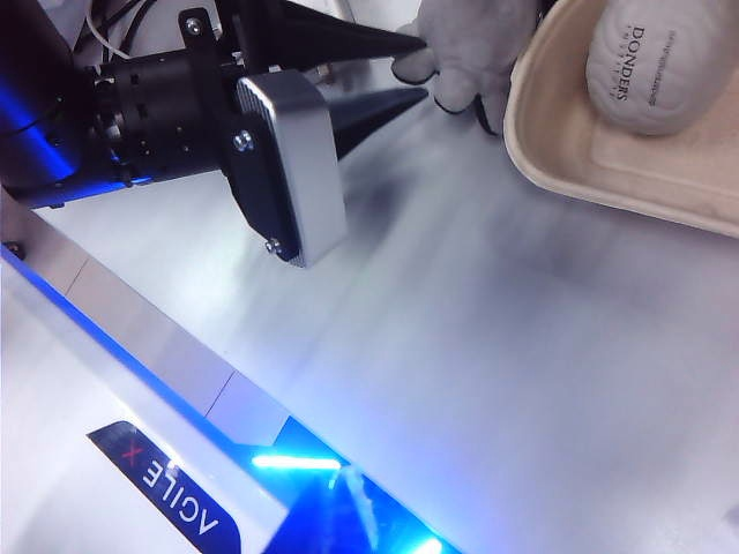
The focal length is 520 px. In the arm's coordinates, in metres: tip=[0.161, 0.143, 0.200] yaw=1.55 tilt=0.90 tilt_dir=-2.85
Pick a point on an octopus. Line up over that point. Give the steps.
Octopus: at (473, 39)
Where the gripper would land: (496, 452)
Error right in the image: about 0.009 m (measured parallel to the ground, though from here the point appears left of the landing spot)
Error up in the image: about 0.187 m
Image right, in the arm's axes = (cos(yaw), sin(yaw)) = (cos(1.55), sin(1.55)) = (0.021, 1.000)
Image up, in the arm's axes = (-sin(yaw), cos(yaw)) = (-1.000, 0.021)
Move = error right * image right + error up * image up = 0.009 * (0.021, 1.000) + 0.187 * (-1.000, 0.021) = (-0.187, 0.013) m
Goal = tip + move = (0.161, 0.143) + (-0.187, 0.013) = (-0.026, 0.156) m
Distance to move = sqrt((-0.187)^2 + 0.013^2) = 0.187 m
Lined up to begin with (within 0.02 m)? 0.187 >= 0.02, so no
